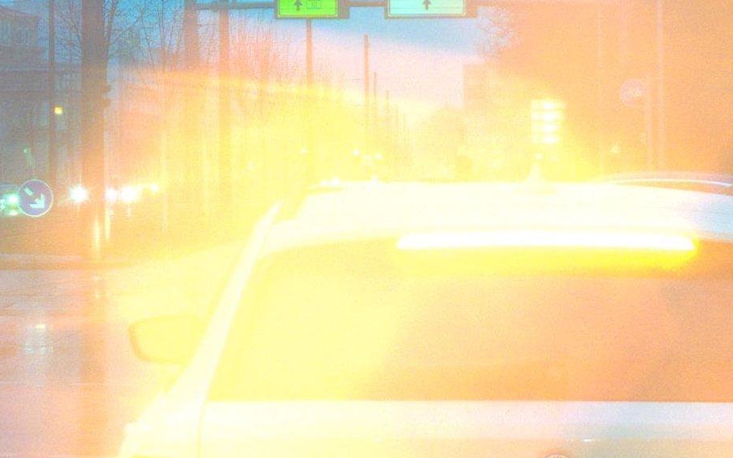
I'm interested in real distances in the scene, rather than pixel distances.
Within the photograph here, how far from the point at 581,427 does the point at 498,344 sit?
0.21 metres

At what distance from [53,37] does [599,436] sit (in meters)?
40.6

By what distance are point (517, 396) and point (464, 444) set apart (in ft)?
0.42

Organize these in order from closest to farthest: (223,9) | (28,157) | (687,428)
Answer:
(687,428) → (28,157) → (223,9)

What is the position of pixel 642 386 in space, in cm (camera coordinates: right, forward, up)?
(49, 488, -28)

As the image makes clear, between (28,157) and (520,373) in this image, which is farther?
(28,157)

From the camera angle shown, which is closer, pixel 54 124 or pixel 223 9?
pixel 54 124

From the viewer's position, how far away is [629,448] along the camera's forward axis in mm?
4860

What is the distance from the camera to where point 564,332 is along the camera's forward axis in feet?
16.1

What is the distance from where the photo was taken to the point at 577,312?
490 centimetres

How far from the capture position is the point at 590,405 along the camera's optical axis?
4894mm

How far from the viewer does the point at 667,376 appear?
16.0 ft

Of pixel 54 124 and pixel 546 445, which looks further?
pixel 54 124

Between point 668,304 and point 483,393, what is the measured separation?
0.37m

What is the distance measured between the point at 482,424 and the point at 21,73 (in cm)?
4487

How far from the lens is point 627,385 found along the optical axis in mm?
4878

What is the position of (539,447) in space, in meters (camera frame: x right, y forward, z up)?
(0.31, 4.87, -0.39)

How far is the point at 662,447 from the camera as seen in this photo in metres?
4.87

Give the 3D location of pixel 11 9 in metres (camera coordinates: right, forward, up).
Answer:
(-5.78, 44.87, 3.55)

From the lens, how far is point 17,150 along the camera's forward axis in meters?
45.0

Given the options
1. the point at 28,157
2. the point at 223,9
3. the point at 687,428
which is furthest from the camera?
the point at 223,9

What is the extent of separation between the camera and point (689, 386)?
487cm

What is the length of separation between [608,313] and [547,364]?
14cm
